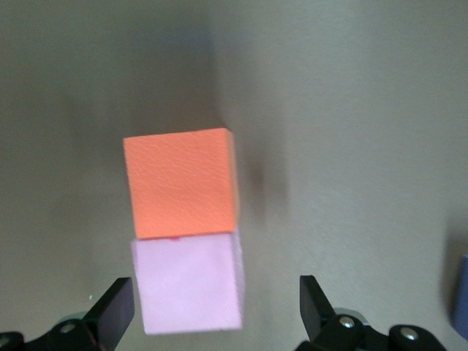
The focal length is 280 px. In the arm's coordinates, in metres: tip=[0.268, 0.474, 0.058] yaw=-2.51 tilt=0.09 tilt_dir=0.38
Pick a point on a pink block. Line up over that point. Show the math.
Pink block: at (187, 281)
Going straight down, the gripper lands at: (217, 276)
Error right in the picture ≈ -0.019 m
Error up in the picture ≈ -0.004 m
Picture right, in the arm's axes = (cos(yaw), sin(yaw)) = (cos(-2.51), sin(-2.51)) = (-0.807, -0.590)
Picture up, in the arm's axes = (-sin(yaw), cos(yaw)) = (0.590, -0.807)
Move = error right × picture right + error up × picture up = -0.019 × (-0.807, -0.590) + (-0.004) × (0.590, -0.807) = (0.013, 0.014) m
Goal = tip + move = (0.268, 0.474) + (0.013, 0.014) = (0.281, 0.488) m
Distance to move = √(0.013² + 0.014²) = 0.019 m
Lined up to begin with (within 0.02 m)? 0.019 < 0.02, so yes
